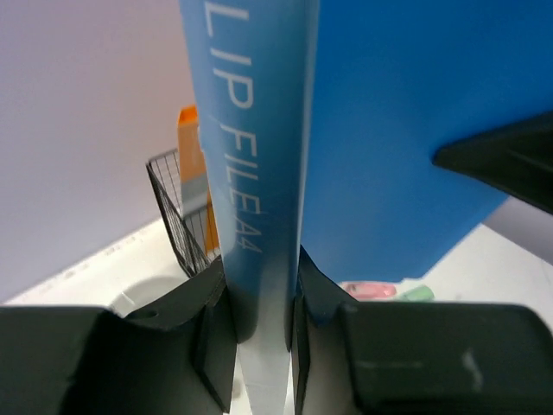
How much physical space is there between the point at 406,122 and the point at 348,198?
61mm

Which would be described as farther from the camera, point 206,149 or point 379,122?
point 379,122

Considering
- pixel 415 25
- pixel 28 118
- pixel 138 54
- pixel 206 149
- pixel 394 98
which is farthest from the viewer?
pixel 138 54

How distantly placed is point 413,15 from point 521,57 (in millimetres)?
61

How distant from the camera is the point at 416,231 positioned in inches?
10.20

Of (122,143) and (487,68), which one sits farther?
(122,143)

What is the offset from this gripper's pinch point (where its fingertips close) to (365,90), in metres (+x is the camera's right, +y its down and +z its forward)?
(0.049, -0.077, 0.018)

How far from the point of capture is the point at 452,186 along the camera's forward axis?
8.69 inches

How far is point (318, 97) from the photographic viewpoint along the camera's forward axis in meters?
0.17

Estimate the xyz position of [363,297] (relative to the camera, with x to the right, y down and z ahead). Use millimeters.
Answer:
(142, 145, 568)

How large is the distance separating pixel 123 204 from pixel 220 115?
0.60 metres

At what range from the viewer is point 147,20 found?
464 millimetres

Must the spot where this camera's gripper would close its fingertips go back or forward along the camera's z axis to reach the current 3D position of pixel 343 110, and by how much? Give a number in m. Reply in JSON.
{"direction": "forward", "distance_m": 0.024}

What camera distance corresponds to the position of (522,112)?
0.18 metres

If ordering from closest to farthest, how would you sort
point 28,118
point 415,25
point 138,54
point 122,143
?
point 415,25
point 28,118
point 138,54
point 122,143

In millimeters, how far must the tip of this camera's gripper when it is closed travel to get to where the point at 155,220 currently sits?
575

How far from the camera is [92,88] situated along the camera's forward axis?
18.29 inches

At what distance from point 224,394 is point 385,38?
155mm

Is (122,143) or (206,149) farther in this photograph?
(122,143)

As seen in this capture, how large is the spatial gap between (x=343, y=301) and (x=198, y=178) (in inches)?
12.38

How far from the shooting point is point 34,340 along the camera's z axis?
3.2 cm

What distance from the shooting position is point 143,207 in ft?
2.08

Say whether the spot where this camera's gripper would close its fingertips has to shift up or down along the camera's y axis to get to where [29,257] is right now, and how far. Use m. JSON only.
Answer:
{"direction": "down", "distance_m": 0.056}

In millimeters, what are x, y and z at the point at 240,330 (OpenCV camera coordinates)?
(-13, 41, 116)

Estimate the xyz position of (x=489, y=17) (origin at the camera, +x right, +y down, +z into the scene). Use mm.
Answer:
(91, -84, 145)

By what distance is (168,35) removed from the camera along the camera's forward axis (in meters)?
0.49

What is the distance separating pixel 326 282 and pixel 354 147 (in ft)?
0.38
